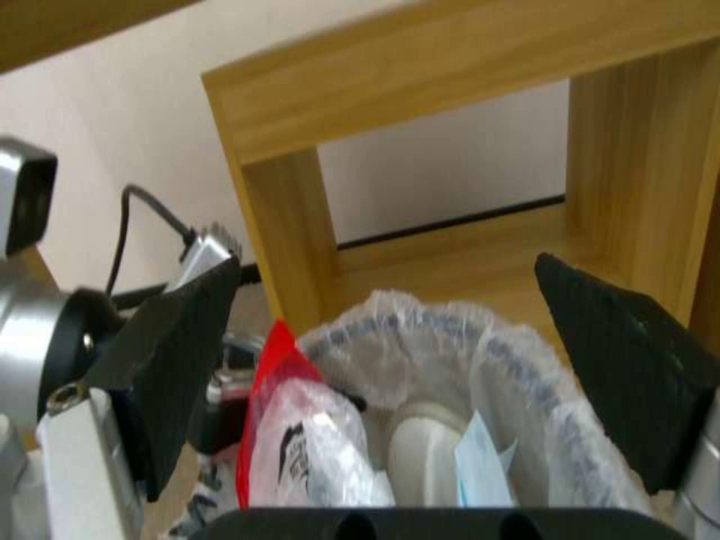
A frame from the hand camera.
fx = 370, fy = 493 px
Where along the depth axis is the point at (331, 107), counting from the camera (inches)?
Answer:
16.4
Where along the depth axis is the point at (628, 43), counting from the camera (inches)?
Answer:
15.0
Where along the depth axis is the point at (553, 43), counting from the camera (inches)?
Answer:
15.0
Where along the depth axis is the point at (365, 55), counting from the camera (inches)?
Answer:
15.5
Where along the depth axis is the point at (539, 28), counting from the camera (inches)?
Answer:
14.8
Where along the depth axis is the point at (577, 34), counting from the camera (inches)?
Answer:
14.9
